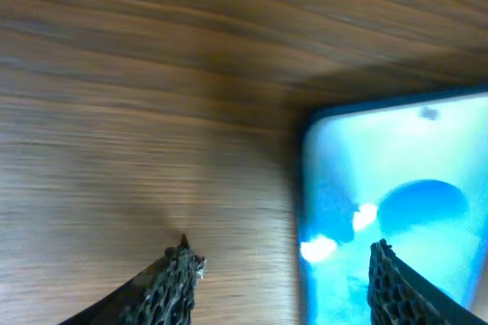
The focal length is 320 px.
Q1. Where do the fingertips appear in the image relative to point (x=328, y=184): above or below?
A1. Below.

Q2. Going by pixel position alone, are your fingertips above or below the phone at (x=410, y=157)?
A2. Below.

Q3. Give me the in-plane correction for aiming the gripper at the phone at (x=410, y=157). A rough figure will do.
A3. Right: 39 millimeters and up: 28 millimeters.

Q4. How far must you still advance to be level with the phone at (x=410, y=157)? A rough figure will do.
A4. 15 millimeters.

